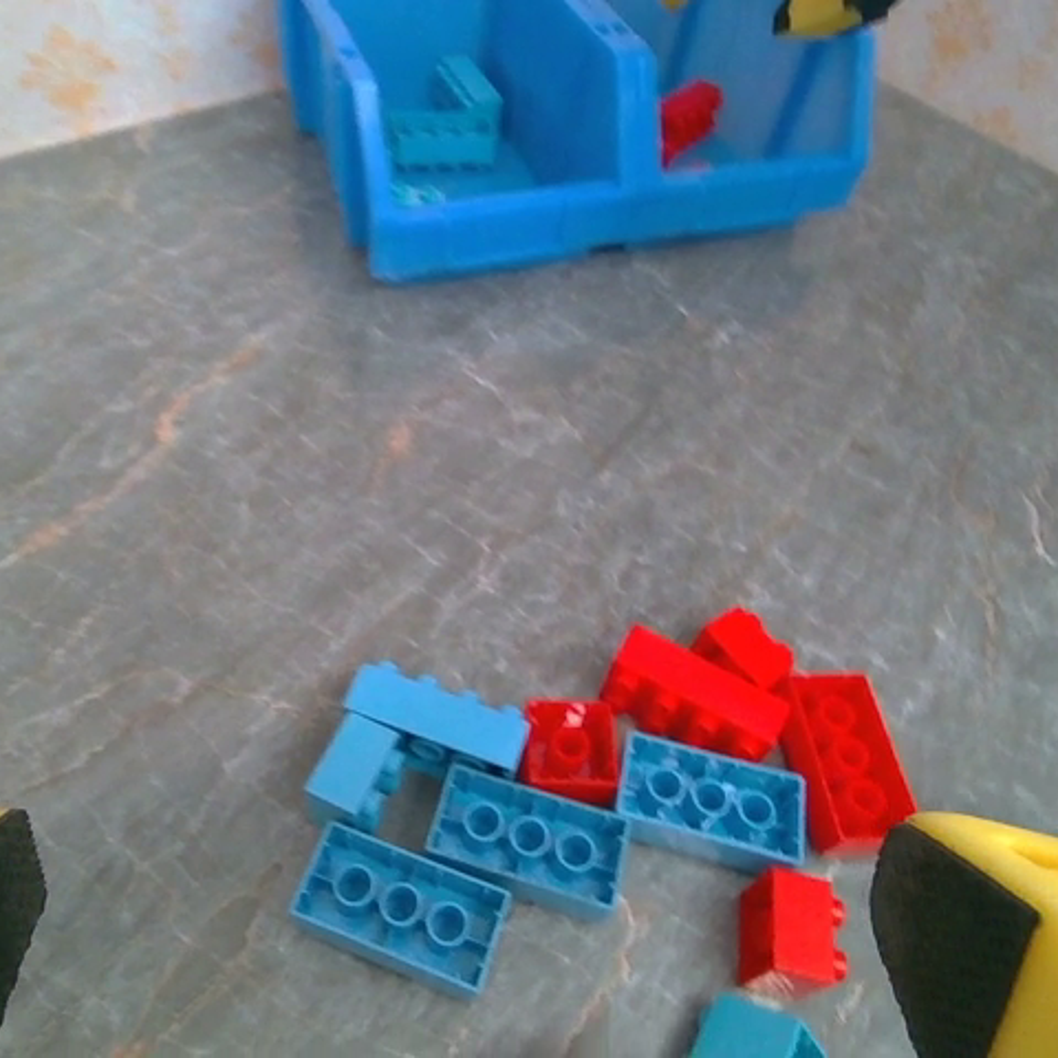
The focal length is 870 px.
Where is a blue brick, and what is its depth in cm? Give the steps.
Pixel: (373, 898)
Edges: (305, 873), (495, 949)
Apparent size = sqrt((495 - 305)^2 + (949 - 873)^2) = 205 px
Physical size ≈ 6.5 cm
Distance from the camera = focal length * physical size / apparent size = 870 * 6.5 / 205 = 27.6 cm
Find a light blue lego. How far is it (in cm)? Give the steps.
Pixel: (554, 849)
Edges: (437, 815), (622, 873)
Apparent size = sqrt((622 - 437)^2 + (873 - 815)^2) = 194 px
Physical size ≈ 6.4 cm
Distance from the camera = focal length * physical size / apparent size = 870 * 6.4 / 194 = 28.7 cm
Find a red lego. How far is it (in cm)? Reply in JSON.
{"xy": [838, 743], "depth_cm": 31.7}
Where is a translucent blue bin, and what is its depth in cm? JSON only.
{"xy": [583, 71], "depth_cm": 48.4}
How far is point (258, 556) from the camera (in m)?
0.38
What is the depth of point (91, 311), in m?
0.47
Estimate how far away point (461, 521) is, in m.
0.40
